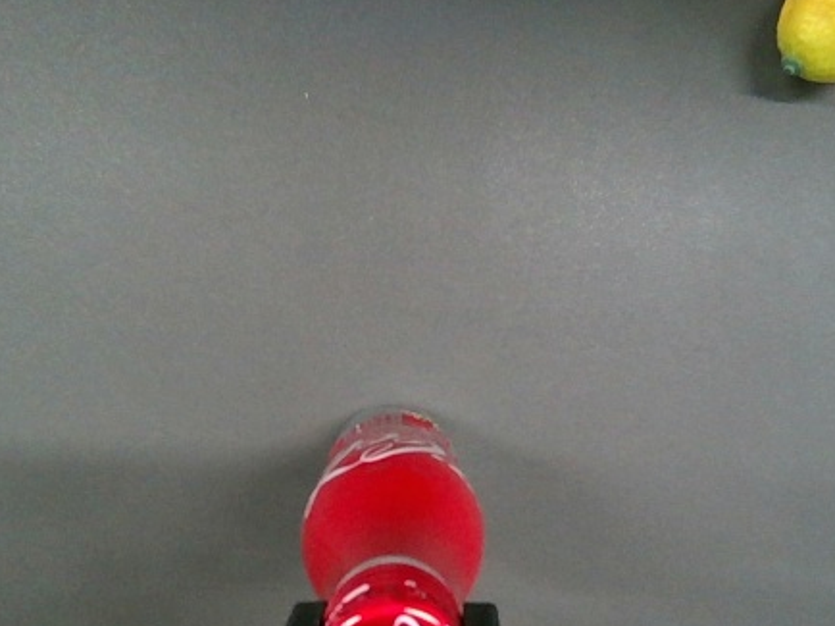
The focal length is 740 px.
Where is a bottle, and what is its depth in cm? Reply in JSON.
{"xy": [391, 515], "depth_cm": 17.5}
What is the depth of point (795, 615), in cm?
33.6
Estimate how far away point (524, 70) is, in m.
0.302
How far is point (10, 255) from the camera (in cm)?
29.5
